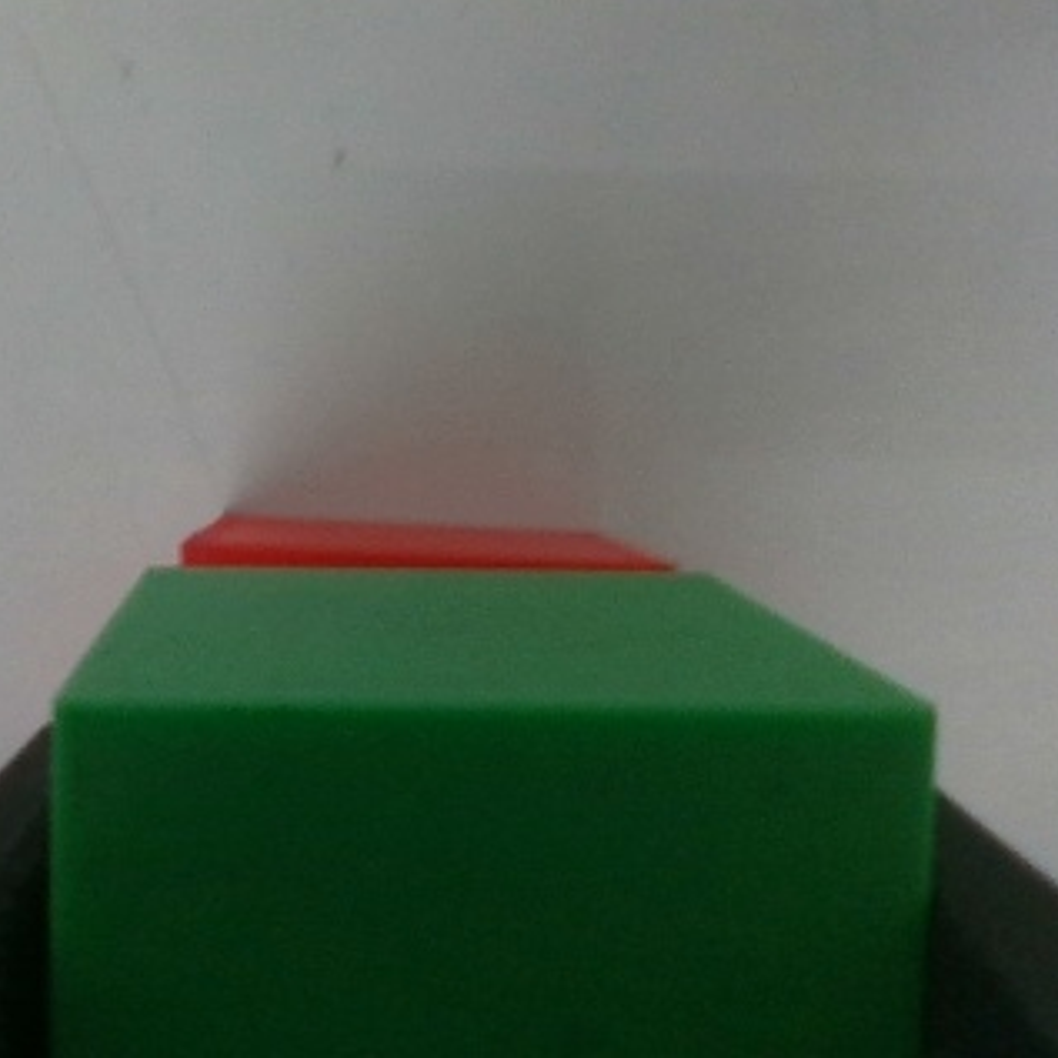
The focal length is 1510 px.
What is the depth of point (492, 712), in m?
0.092
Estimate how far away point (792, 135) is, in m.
0.197
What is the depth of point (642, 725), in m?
0.093
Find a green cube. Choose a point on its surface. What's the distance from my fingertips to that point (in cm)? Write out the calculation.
Where the fingertips would meet: pixel (442, 857), depth ≈ 11.9 cm
Green cube: pixel (492, 826), depth ≈ 9.2 cm
Forward = object depth - fingertip depth = 9.2 - 11.9 = -2.7 cm
Right of the fingertips ≈ 0.2 cm
Down from the fingertips ≈ -0.9 cm
Distance = √(forward² + right² + down²) = √((-2.7)² + 0.2² + (-0.9)²) = 2.9 cm
